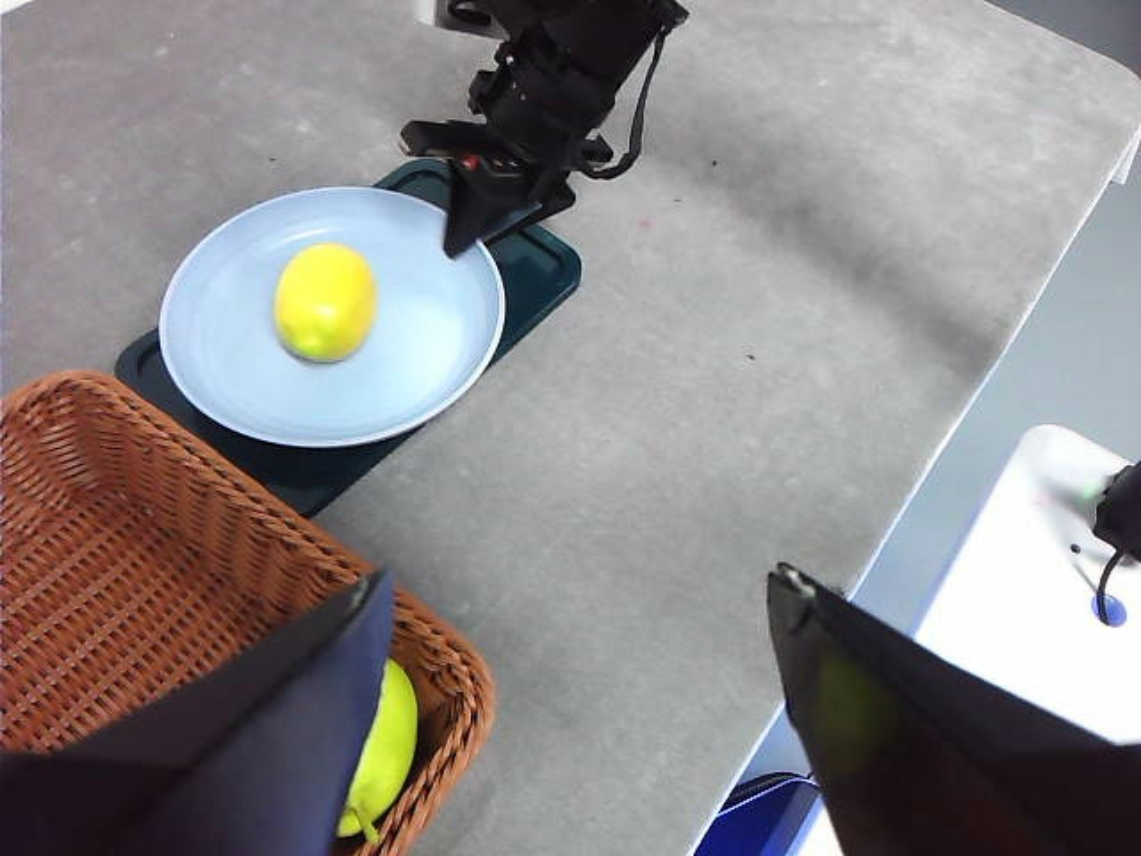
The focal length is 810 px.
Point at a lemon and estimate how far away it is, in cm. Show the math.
Pixel: (323, 298)
Edge pixels: (325, 243), (325, 361)
Size in pixels = 361 - 243 = 118 px
Physical size ~ 7.2 cm
Depth = focal length * physical size / size in pixels = 810 * 7.2 / 118 = 49.4 cm
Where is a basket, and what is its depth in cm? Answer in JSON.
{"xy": [106, 535], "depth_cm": 43.2}
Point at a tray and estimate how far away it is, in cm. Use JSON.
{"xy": [533, 266], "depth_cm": 55.9}
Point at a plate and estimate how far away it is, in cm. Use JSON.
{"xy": [418, 357], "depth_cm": 51.0}
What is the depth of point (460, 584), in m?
0.438
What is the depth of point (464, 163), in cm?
47.1
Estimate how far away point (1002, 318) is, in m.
0.569
